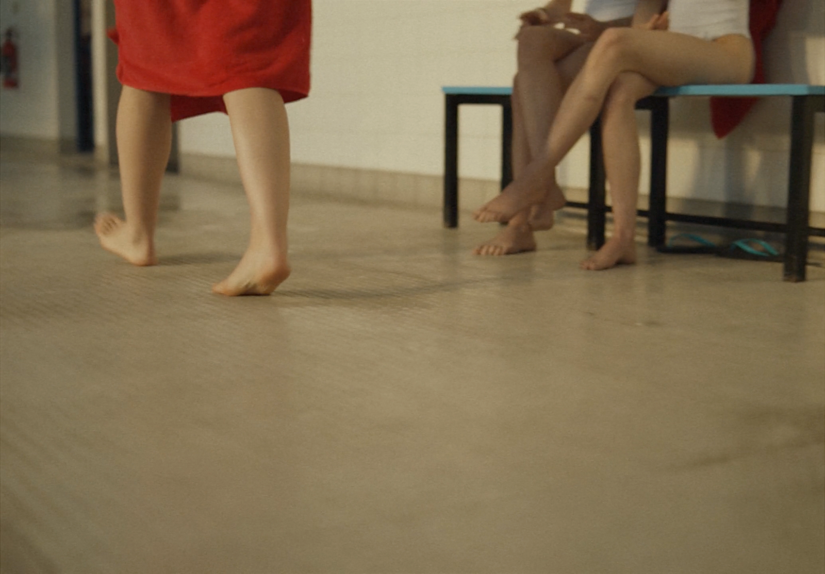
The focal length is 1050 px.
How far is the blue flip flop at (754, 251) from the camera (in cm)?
287.1
